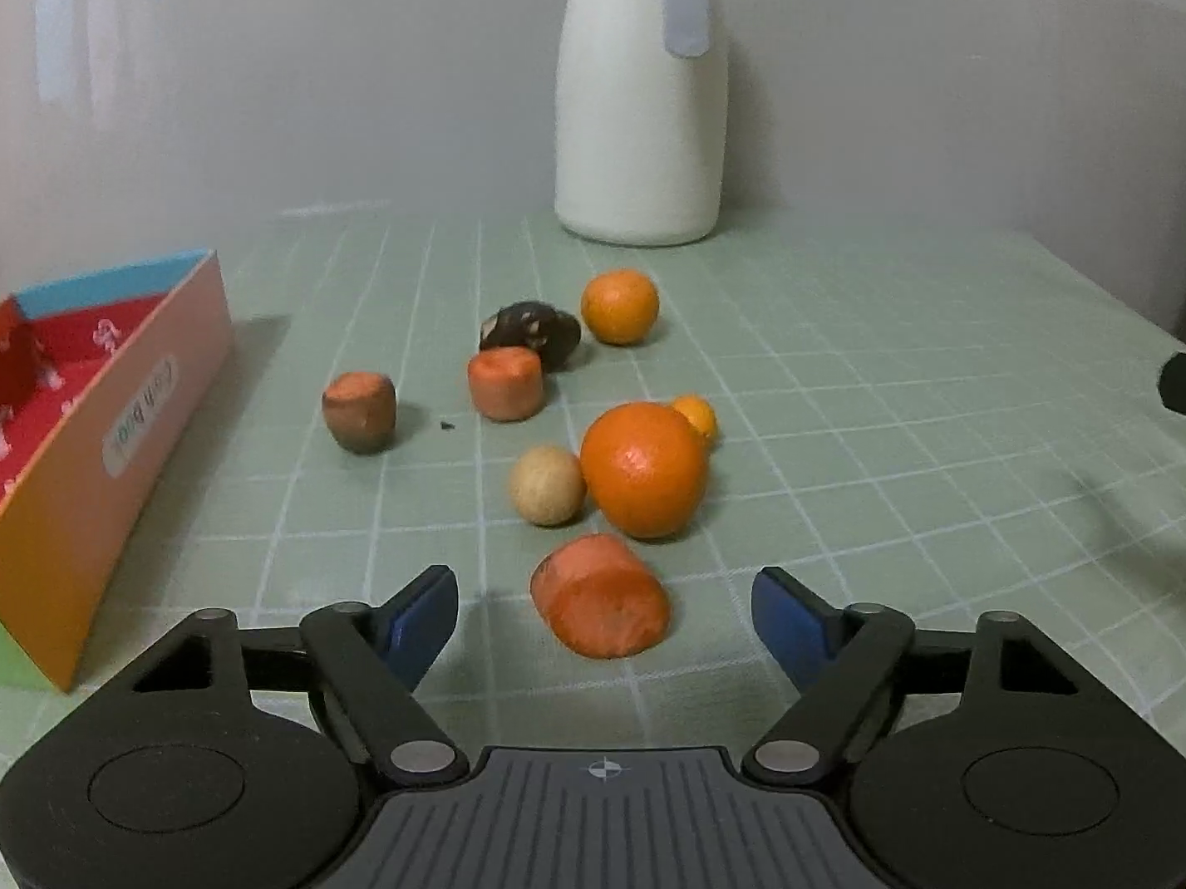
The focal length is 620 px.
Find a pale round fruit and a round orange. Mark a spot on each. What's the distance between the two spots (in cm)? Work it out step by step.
Pale round fruit: pixel (548, 489), depth ≈ 18.8 cm
Round orange: pixel (645, 459), depth ≈ 17.6 cm
Difference in the image plane ≈ 3.0 cm
Depth difference = 18.8 − 17.6 = 1.2 cm
Straight-line distance = √(difference in the image plane² + depth difference²) = √(3.0² + 1.2²) = 3.2 cm
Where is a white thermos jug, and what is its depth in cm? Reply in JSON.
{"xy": [640, 81], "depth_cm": 35.7}
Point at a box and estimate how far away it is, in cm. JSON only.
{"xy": [81, 369], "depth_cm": 27.2}
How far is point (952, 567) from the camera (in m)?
0.183
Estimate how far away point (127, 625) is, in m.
0.149
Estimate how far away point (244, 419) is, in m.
0.245
